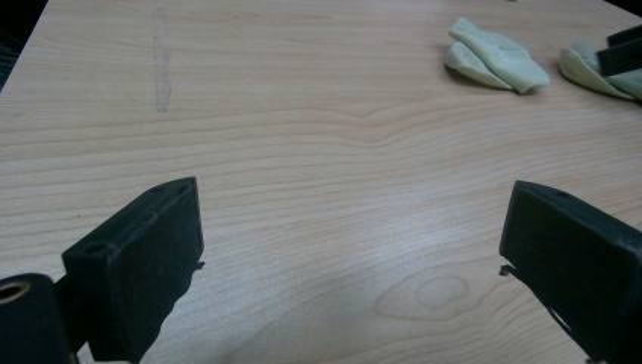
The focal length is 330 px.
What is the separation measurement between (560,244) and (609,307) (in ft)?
0.047

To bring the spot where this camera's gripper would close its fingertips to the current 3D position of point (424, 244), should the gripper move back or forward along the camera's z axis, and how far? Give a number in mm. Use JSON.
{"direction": "forward", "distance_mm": 39}

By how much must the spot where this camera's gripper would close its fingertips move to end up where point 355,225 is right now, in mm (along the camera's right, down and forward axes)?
(6, 14, 40)

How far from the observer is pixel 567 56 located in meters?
0.313

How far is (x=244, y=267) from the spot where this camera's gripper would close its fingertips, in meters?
0.052

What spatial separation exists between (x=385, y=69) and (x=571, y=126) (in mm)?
150

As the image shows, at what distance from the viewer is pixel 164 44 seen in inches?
9.39

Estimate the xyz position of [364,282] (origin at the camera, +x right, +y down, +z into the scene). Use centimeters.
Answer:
(1.8, 4.1, 13.3)

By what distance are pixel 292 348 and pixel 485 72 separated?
26.0 centimetres

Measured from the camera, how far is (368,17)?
34.5 centimetres

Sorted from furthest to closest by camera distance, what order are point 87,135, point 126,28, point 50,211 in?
point 126,28 → point 87,135 → point 50,211

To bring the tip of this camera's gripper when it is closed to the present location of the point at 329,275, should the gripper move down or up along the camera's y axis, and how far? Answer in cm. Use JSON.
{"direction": "down", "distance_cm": 3.1}

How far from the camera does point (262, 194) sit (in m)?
0.156

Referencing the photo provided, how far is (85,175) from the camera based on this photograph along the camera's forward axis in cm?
14.8

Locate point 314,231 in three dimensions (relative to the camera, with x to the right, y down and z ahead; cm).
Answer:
(-0.2, 2.2, 14.7)

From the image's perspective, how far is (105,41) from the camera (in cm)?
22.9

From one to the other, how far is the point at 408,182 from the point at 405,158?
2.0 centimetres

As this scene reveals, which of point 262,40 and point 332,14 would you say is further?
point 332,14

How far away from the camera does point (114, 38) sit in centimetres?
23.4

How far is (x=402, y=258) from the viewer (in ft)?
0.472

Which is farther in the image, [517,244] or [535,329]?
[535,329]

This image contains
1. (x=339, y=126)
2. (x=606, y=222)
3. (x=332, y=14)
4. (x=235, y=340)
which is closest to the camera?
(x=606, y=222)

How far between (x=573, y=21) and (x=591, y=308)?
55.2 cm

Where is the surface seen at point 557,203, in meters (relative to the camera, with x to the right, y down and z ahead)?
(0.054, 0.005, 0.074)

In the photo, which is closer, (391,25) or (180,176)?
(180,176)

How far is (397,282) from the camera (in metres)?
0.135
